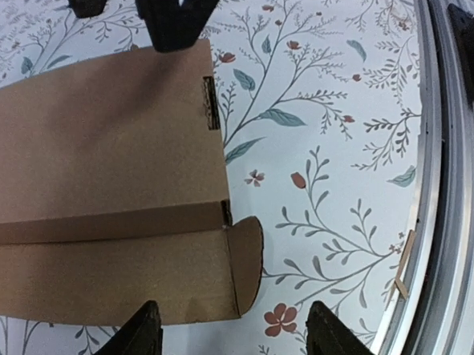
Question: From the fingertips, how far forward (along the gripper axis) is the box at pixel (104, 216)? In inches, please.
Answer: About 0.9 in.

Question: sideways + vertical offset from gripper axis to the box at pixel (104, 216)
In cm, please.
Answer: Left 5.2 cm and up 3.0 cm.

